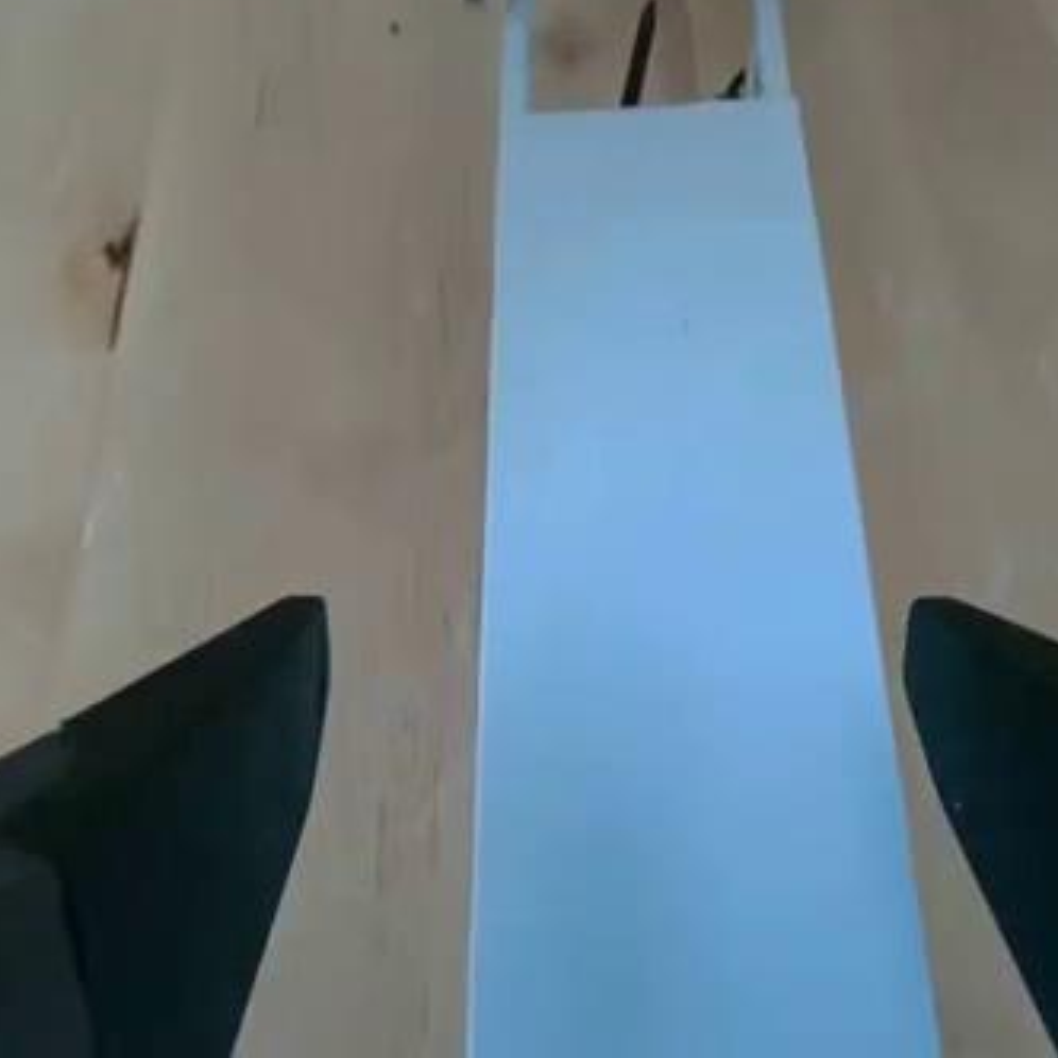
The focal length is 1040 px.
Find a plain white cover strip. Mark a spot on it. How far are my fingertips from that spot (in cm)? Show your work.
Where the fingertips would meet: pixel (632, 664), depth: about 10.9 cm
Plain white cover strip: pixel (696, 897), depth: about 11.6 cm
Forward = object depth - fingertip depth = 11.6 - 10.9 = 0.7 cm
Right of the fingertips: about 0.8 cm
Down from the fingertips: about 2.7 cm
Total distance = sqrt(forward^2 + right^2 + down^2) = sqrt(0.7^2 + 0.8^2 + 2.7^2) = 2.9 cm
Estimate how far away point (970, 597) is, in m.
0.18
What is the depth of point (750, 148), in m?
0.17
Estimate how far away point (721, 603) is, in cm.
13.2
